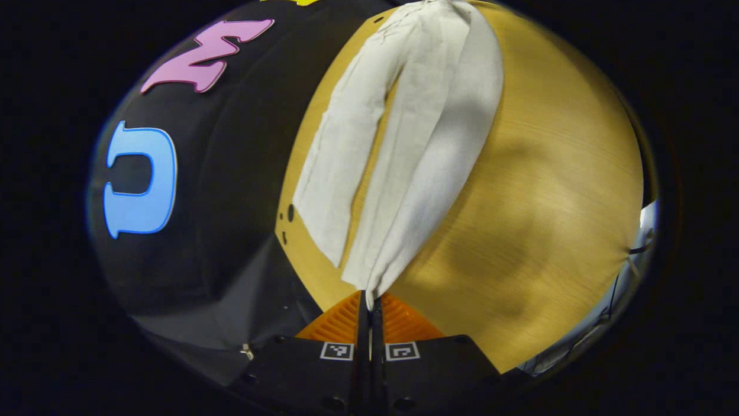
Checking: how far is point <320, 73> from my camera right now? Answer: 463 millimetres
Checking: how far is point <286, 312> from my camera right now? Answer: 555 millimetres
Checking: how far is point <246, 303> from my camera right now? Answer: 483 millimetres
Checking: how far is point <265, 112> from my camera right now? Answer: 420 millimetres
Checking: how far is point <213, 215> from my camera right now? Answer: 421 millimetres
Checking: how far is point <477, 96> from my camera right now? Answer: 116 millimetres
